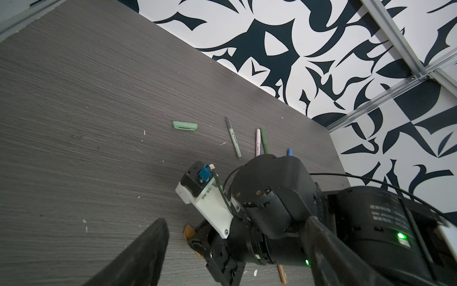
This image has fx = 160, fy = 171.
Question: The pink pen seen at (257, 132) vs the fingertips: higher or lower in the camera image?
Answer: higher

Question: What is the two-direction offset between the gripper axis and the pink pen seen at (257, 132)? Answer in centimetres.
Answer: right by 8.4 centimeters, down by 13.5 centimeters

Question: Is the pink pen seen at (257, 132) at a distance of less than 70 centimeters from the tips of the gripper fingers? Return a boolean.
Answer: true

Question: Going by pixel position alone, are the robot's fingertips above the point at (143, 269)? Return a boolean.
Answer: true

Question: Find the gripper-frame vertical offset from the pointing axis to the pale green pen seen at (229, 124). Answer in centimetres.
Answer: down by 9.2 centimeters

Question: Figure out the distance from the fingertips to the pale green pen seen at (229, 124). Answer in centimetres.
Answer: approx. 38.4 centimeters

